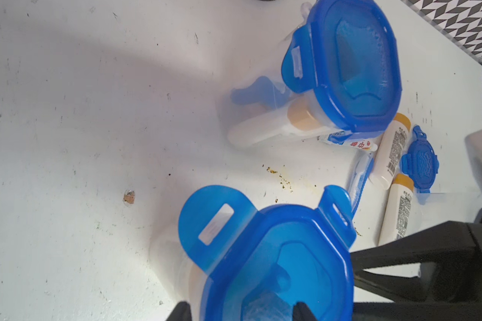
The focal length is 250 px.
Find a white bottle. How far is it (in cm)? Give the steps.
Location: (395, 136)
Edges: (378, 186), (403, 115)
Span in the image = √((403 - 378)² + (186 - 115)²) = 75 px
Physical span ≈ 11.9 cm
Depth = focal length · physical span / span in the image = 250 · 11.9 / 75 = 39.7 cm
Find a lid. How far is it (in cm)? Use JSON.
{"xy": [272, 256], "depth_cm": 12.0}
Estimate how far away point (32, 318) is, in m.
0.187
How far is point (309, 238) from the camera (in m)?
0.129
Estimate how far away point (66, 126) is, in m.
0.206
